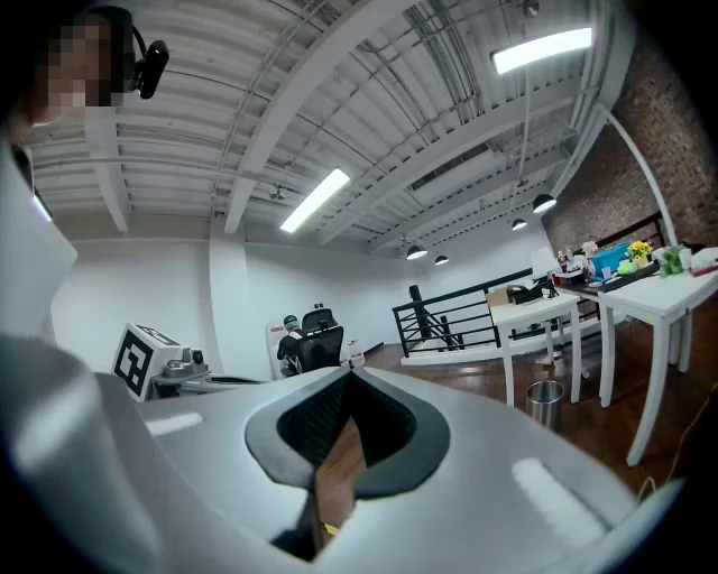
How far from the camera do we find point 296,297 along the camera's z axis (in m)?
2.958

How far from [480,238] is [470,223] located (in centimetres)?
97.9

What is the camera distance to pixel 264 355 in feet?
7.416

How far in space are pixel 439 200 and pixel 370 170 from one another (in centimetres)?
217.7

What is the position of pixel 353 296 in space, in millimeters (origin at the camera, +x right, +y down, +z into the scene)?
(-42, 362, 4039)

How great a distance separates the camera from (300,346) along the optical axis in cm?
138.3

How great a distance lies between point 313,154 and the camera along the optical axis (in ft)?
5.751

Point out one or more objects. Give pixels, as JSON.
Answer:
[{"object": "small trash can", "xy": [545, 405]}]

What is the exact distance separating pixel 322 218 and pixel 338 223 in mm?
342

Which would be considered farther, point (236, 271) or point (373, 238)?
point (373, 238)

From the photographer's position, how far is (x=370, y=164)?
2145mm

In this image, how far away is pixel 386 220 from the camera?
398.3 cm

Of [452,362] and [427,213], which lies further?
[427,213]

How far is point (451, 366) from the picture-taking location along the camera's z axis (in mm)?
2037

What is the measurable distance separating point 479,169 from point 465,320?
240.9cm

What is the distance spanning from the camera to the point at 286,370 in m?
1.586

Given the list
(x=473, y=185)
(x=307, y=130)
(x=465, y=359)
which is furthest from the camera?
(x=473, y=185)

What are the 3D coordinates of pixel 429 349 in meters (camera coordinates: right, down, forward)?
(1.147, 1.061, 2.418)
